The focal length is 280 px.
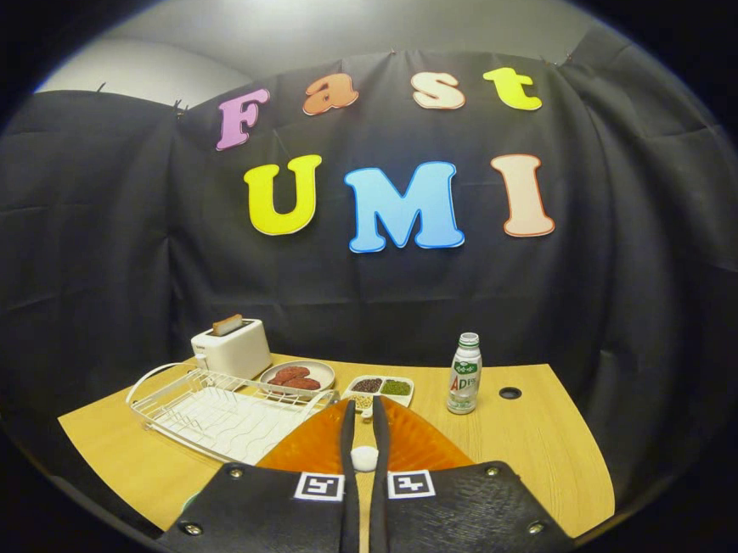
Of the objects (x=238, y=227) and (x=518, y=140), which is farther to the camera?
(x=238, y=227)

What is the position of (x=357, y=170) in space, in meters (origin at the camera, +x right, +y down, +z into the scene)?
(-0.037, -0.384, 0.823)

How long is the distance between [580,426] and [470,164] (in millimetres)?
832

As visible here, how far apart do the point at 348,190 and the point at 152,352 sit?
105.4cm

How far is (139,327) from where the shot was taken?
80.6 centimetres

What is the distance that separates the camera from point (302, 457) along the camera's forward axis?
0.254ft

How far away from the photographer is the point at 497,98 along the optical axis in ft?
2.23

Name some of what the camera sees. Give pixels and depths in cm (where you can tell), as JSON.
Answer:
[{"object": "small bottle", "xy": [464, 374], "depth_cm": 46.7}, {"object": "thin orange plate", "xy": [411, 444]}, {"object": "wooden table", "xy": [547, 449], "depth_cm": 31.6}, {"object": "dish rack", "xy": [216, 410], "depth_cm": 48.5}, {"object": "white toaster", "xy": [233, 347], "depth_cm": 63.4}]

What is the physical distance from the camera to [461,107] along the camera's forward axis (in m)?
0.72

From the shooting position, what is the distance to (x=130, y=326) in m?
0.76

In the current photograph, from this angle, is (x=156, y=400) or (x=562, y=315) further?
(x=562, y=315)

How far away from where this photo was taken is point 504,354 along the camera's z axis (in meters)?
0.77

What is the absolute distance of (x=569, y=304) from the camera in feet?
2.30

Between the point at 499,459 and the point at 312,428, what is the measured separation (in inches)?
16.94

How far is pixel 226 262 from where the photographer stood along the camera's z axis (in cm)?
94.9

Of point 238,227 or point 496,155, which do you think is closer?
point 496,155

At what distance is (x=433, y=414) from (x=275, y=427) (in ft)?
1.06

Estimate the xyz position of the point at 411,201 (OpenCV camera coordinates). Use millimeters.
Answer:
(126, -259, 799)
